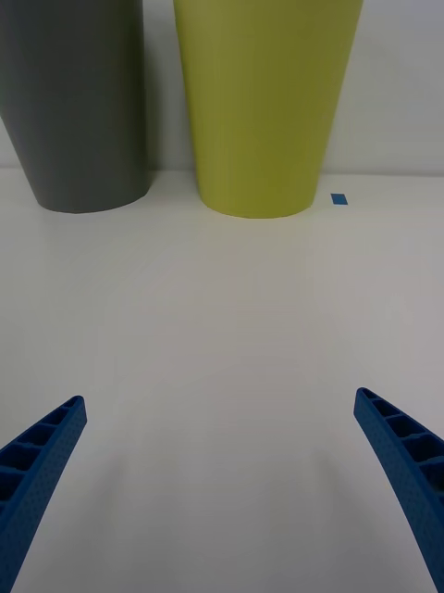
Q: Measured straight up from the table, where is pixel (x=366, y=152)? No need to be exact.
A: 3 centimetres
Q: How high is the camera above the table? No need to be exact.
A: 19 centimetres
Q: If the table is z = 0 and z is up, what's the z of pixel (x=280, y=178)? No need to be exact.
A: 5 centimetres
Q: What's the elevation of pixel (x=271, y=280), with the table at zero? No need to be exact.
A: 0 centimetres
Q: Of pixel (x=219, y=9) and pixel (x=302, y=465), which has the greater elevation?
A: pixel (x=219, y=9)
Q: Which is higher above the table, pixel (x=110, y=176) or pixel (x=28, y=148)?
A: pixel (x=28, y=148)
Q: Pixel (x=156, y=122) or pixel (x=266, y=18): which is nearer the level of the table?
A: pixel (x=156, y=122)
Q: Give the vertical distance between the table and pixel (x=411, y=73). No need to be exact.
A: 14 centimetres
